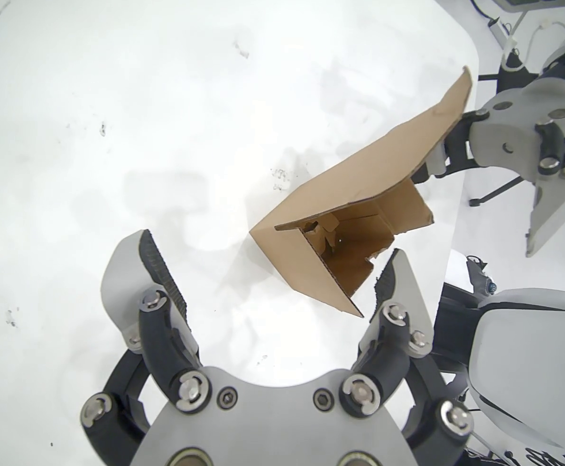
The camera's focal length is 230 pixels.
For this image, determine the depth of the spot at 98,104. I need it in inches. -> The spot at 98,104 sits about 7 inches away.
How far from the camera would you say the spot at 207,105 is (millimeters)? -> Approximately 222 millimeters.
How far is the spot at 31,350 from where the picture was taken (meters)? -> Its depth is about 0.16 meters.
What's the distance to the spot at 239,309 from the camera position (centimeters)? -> Somewhere near 22 centimeters.
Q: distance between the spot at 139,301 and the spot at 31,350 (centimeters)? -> It comes to 19 centimeters.
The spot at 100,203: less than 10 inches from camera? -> yes
